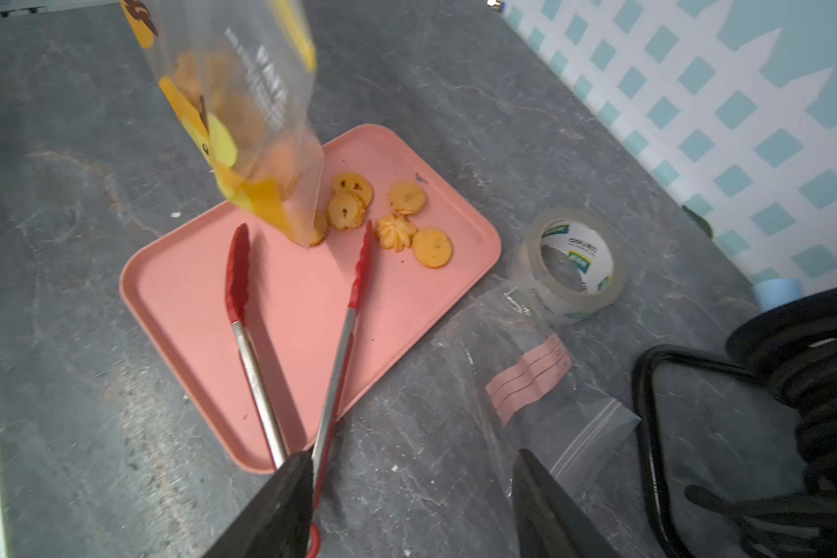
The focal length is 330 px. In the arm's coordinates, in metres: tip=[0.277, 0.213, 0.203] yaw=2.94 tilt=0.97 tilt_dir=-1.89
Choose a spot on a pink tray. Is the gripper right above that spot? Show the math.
Pink tray: at (192, 309)
Where the gripper would land: (374, 481)
Offset right in the image ≈ -0.165 m
Offset up in the image ≈ 0.121 m
Image right, in the arm's axes = (cos(yaw), sin(yaw)) = (cos(2.94), sin(2.94)) = (-0.980, 0.200)
Image up, in the arm's axes = (-sin(yaw), cos(yaw)) = (-0.200, -0.980)
Move = offset right × image right + offset up × image up = -0.165 × (-0.980, 0.200) + 0.121 × (-0.200, -0.980) = (0.138, -0.152) m
Target = tip + move = (0.277, 0.213) + (0.138, -0.152) = (0.415, 0.061) m
Distance to move = √(0.138² + (-0.152)²) = 0.205 m
Lined up (within 0.02 m)? 0.205 ≥ 0.02, so no
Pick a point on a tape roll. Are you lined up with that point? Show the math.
Tape roll: at (567, 264)
Where the gripper would land: (374, 481)
Offset right in the image ≈ 0.203 m
Offset up in the image ≈ 0.201 m
Image right, in the arm's axes = (cos(yaw), sin(yaw)) = (cos(2.94), sin(2.94)) = (-0.980, 0.200)
Image up, in the arm's axes = (-sin(yaw), cos(yaw)) = (-0.200, -0.980)
Move = offset right × image right + offset up × image up = 0.203 × (-0.980, 0.200) + 0.201 × (-0.200, -0.980) = (-0.239, -0.156) m
Target = tip + move = (0.277, 0.213) + (-0.239, -0.156) = (0.038, 0.057) m
Distance to move = √((-0.239)² + (-0.156)²) = 0.285 m
Lined up (within 0.02 m)? 0.285 ≥ 0.02, so no
